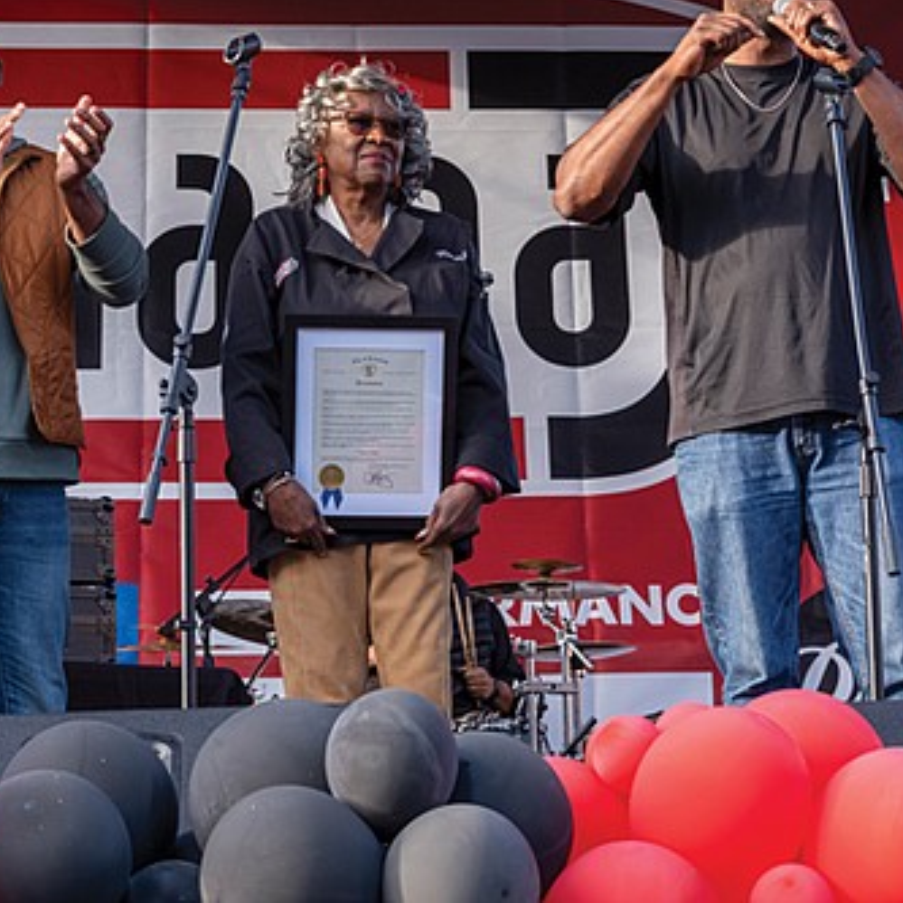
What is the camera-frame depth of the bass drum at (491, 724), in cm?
652.5
